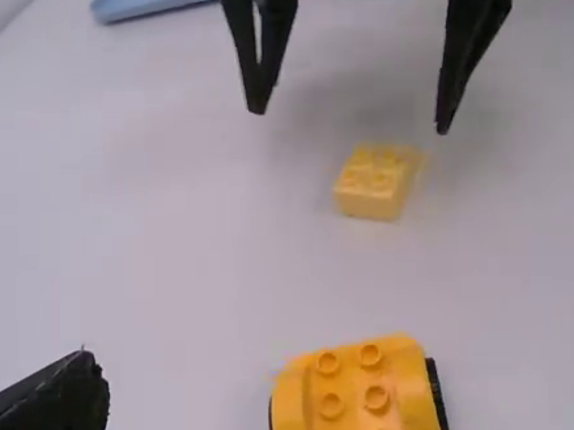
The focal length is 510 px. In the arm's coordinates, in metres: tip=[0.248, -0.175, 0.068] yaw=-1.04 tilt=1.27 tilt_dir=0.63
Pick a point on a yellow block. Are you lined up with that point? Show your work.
Yellow block: at (377, 177)
Where the gripper would land if lowered straight down: below the image
Offset right in the image ≈ -0.007 m
Offset up in the image ≈ 0.143 m
Image right, in the arm's axes = (cos(yaw), sin(yaw)) = (cos(-1.04), sin(-1.04)) = (0.506, -0.862)
Image up, in the arm's axes = (-sin(yaw), cos(yaw)) = (0.862, 0.506)
Move = offset right × image right + offset up × image up = -0.007 × (0.506, -0.862) + 0.143 × (0.862, 0.506) = (0.120, 0.078) m
Goal = tip + move = (0.248, -0.175) + (0.120, 0.078) = (0.368, -0.097) m
Length of the move = √(0.120² + 0.078²) = 0.143 m
Lined up (within 0.02 m)? 0.143 ≥ 0.02, so no
